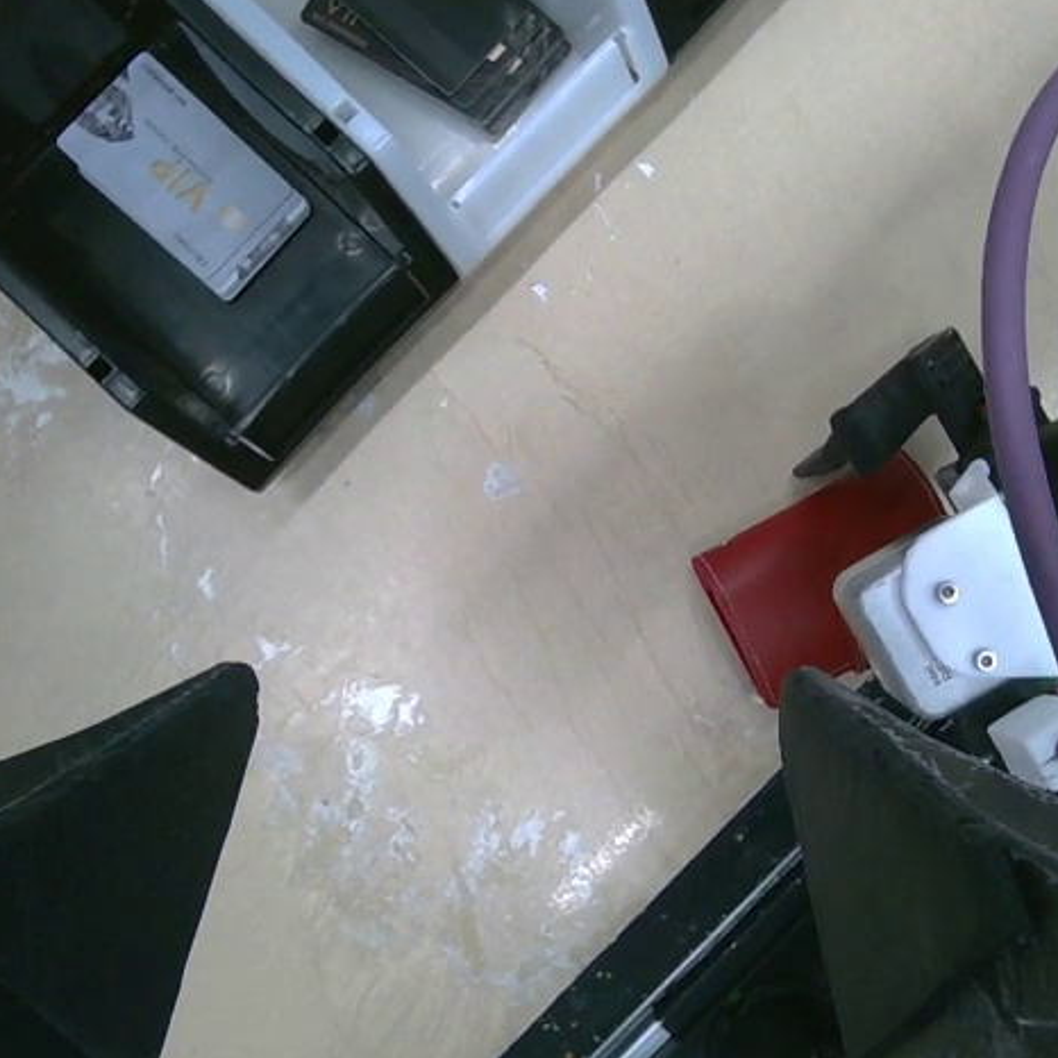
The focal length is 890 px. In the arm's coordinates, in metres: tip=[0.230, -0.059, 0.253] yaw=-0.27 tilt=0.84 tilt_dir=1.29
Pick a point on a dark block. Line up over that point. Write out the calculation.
Dark block: pixel (439, 35)
Spot straight below the gripper: (534, 604)
Gap right in the picture ~ -0.040 m
Gap up in the picture ~ 0.238 m
Picture right, in the arm's axes = (cos(yaw), sin(yaw)) = (cos(-0.27), sin(-0.27)) = (0.964, -0.267)
Picture up, in the arm's axes = (-sin(yaw), cos(yaw)) = (0.267, 0.964)
Move = gap right * picture right + gap up * picture up = -0.040 * (0.964, -0.267) + 0.238 * (0.267, 0.964) = (0.025, 0.240) m
Goal = tip + move = (0.230, -0.059) + (0.025, 0.240) = (0.255, 0.181) m
Distance to move = sqrt(0.025**2 + 0.240**2) = 0.241 m
Lined up before moving (within 0.02 m)? 0.241 >= 0.02, so no
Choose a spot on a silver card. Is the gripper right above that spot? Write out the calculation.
Silver card: pixel (182, 144)
Spot straight below the gripper: (534, 604)
Gap right in the picture ~ -0.147 m
Gap up in the picture ~ 0.193 m
Picture right, in the arm's axes = (cos(yaw), sin(yaw)) = (cos(-0.27), sin(-0.27)) = (0.964, -0.267)
Picture up, in the arm's axes = (-sin(yaw), cos(yaw)) = (0.267, 0.964)
Move = gap right * picture right + gap up * picture up = -0.147 * (0.964, -0.267) + 0.193 * (0.267, 0.964) = (-0.090, 0.225) m
Goal = tip + move = (0.230, -0.059) + (-0.090, 0.225) = (0.140, 0.166) m
Distance to move = sqrt((-0.090)**2 + 0.225**2) = 0.242 m
Lined up (within 0.02 m)? 0.242 >= 0.02, so no
